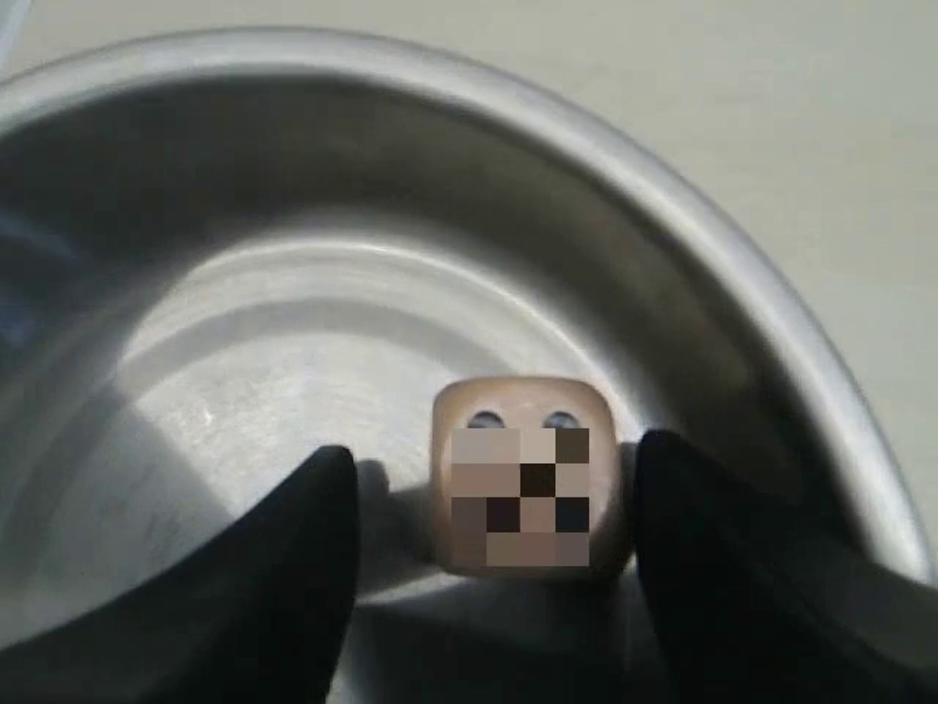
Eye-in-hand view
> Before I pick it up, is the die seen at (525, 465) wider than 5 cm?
Nope.
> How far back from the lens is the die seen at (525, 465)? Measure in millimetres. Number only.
105
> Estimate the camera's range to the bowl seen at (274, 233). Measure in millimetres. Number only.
143
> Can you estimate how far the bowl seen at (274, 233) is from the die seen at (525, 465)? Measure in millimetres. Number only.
71
